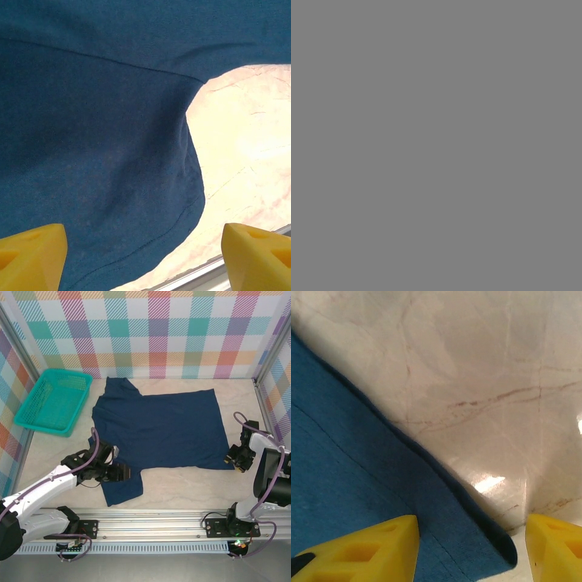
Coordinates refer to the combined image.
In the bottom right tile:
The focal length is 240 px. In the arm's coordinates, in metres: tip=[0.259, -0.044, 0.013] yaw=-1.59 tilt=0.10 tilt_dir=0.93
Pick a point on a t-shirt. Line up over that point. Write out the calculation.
T-shirt: pixel (337, 473)
Where the gripper would land: (471, 526)
Offset right in the picture ≈ -0.052 m
Offset up in the picture ≈ 0.020 m
Picture right, in the arm's axes = (cos(yaw), sin(yaw)) = (cos(-1.59), sin(-1.59)) = (-0.019, -1.000)
Picture up, in the arm's axes = (-sin(yaw), cos(yaw)) = (1.000, -0.019)
Move = offset right × picture right + offset up × picture up = -0.052 × (-0.019, -1.000) + 0.020 × (1.000, -0.019) = (0.021, 0.052) m
Target = tip + move = (0.259, -0.044) + (0.021, 0.052) = (0.280, 0.008) m
Length of the move = √(0.021² + 0.052²) = 0.056 m
Lined up before moving (within 0.02 m)? 0.056 ≥ 0.02, so no
